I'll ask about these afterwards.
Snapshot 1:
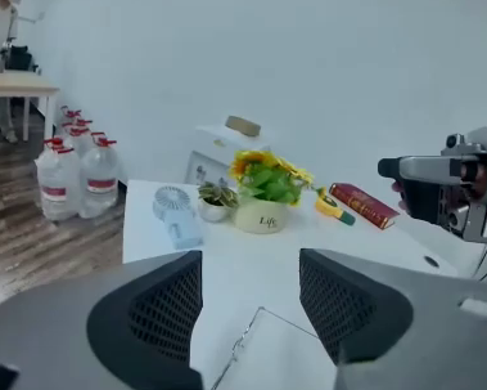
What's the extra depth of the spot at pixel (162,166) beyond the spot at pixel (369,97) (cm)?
Around 55.4 cm, I think.
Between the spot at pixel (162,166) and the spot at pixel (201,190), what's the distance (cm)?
Close to 106.8 cm.
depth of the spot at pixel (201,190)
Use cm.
Estimated at 36.3 cm.
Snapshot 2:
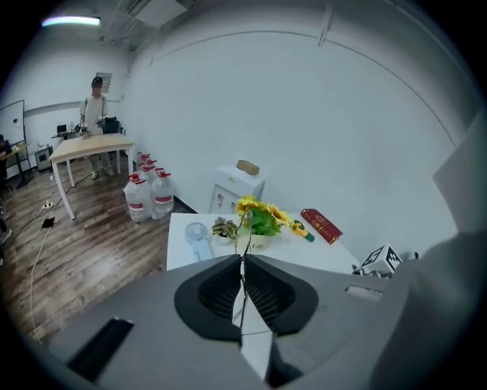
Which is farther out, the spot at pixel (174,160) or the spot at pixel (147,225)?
The farther one is the spot at pixel (174,160).
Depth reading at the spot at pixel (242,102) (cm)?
The camera is 82.0 cm from the spot at pixel (242,102).
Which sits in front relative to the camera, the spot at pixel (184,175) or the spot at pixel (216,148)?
The spot at pixel (216,148), by the look of it.
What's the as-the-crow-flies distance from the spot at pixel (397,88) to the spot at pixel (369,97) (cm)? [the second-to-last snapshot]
It's about 15.5 cm.
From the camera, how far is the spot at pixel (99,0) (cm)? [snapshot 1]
Somewhere near 108.3 cm.
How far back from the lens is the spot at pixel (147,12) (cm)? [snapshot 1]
That's 97.6 cm.
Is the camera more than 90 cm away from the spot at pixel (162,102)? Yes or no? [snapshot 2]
yes
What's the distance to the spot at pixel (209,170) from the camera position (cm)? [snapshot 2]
The depth is 115.5 cm.
